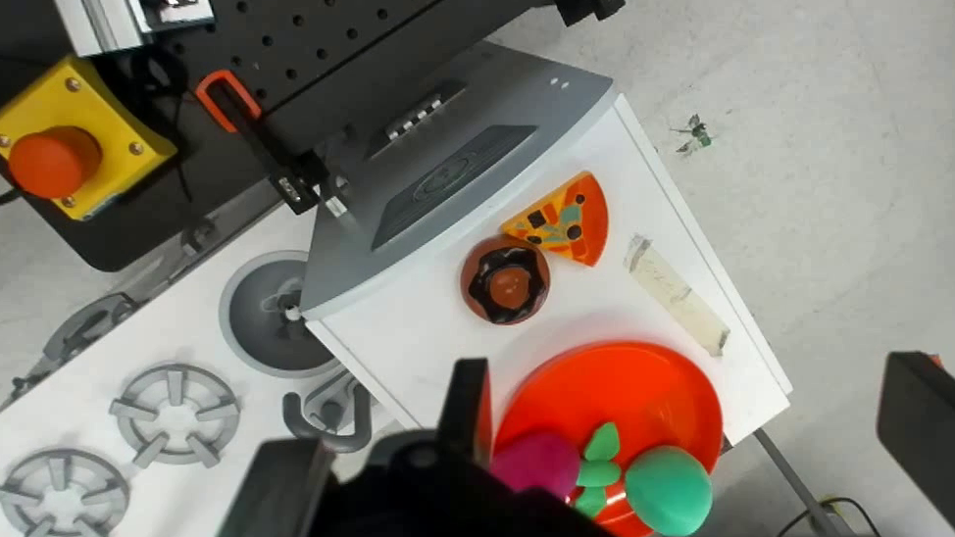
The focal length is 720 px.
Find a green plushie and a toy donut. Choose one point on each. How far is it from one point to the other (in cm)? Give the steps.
Green plushie: pixel (668, 492), depth ≈ 53.2 cm
Toy donut: pixel (506, 280), depth ≈ 46.7 cm
Difference in the image plane ≈ 19.3 cm
Depth difference = 53.2 − 46.7 = 6.5 cm
Distance = √(difference in the image plane² + depth difference²) = √(19.3² + 6.5²) = 20.4 cm
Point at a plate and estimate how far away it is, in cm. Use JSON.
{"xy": [619, 374], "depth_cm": 54.0}
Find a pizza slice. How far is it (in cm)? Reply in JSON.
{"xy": [565, 219], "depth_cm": 47.1}
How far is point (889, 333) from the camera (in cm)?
165.8
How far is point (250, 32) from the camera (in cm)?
48.7
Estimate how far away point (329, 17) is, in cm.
49.4
